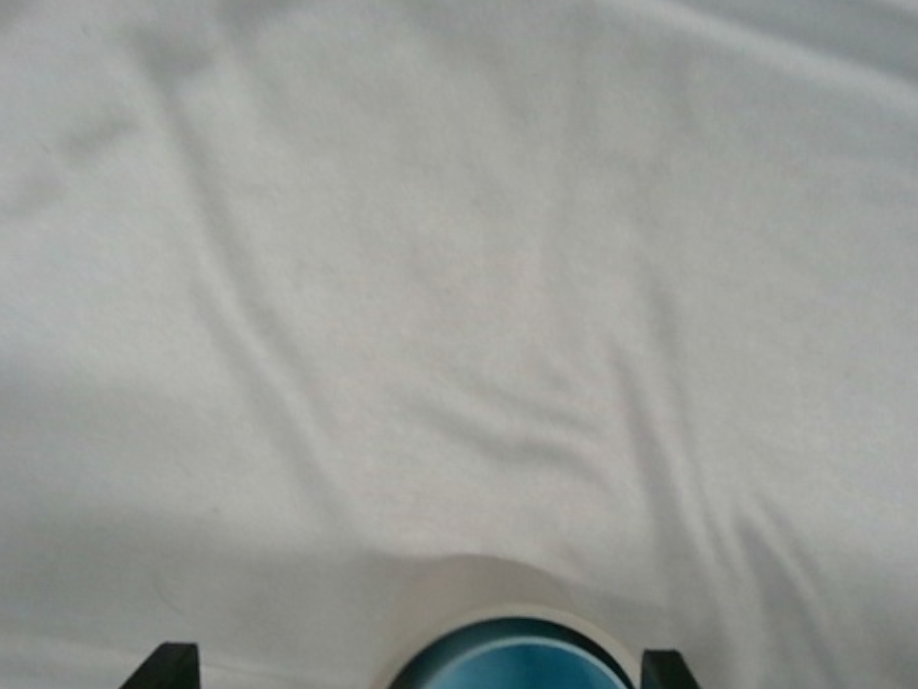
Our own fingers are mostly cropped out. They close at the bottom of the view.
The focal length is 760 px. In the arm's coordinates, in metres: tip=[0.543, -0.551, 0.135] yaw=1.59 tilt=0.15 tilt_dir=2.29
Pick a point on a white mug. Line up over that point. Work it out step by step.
White mug: pixel (484, 586)
Where the gripper would land: (405, 557)
Offset right in the image: about 0.031 m
Offset up in the image: about -0.012 m
Image right, in the arm's axes = (cos(yaw), sin(yaw)) = (cos(1.59), sin(1.59)) = (-0.019, 1.000)
Image up, in the arm's axes = (-sin(yaw), cos(yaw)) = (-1.000, -0.019)
Move = offset right * image right + offset up * image up = 0.031 * (-0.019, 1.000) + (-0.012) * (-1.000, -0.019) = (0.011, 0.031) m
Goal = tip + move = (0.543, -0.551) + (0.011, 0.031) = (0.554, -0.520) m
Distance to move = sqrt(0.011^2 + 0.031^2) = 0.033 m
Lined up to begin with (within 0.02 m)? 0.033 >= 0.02, so no
